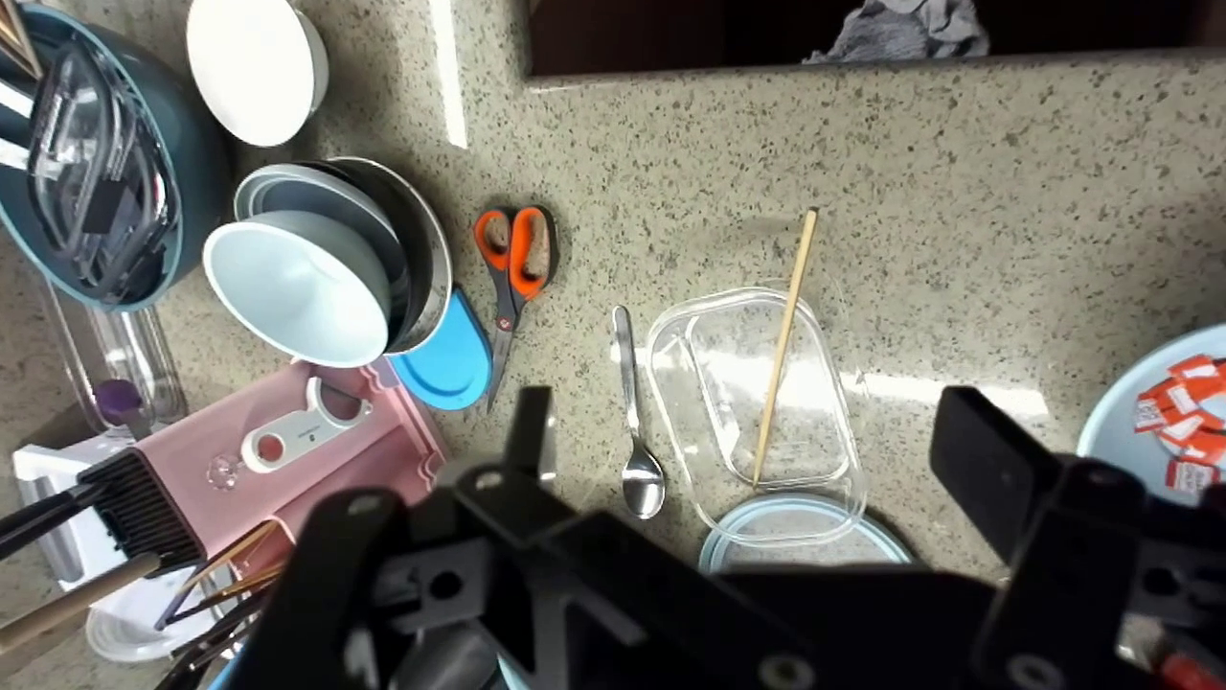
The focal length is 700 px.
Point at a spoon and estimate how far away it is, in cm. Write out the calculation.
Location: (640, 472)
Edge pixels: (623, 307), (647, 518)
Apparent size = √((647 − 623)² + (518 − 307)²) = 212 px
Real size ≈ 18.4 cm
Distance = focal length × real size ÷ apparent size = 700 × 18.4 ÷ 212 = 60.8 cm
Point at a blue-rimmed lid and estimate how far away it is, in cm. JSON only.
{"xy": [444, 370], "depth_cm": 65.6}
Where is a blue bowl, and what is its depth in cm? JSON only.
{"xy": [185, 127], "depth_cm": 58.4}
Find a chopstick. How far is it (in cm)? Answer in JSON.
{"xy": [810, 217], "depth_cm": 40.2}
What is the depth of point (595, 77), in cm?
52.1
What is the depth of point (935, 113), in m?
0.440
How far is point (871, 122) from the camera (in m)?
0.455
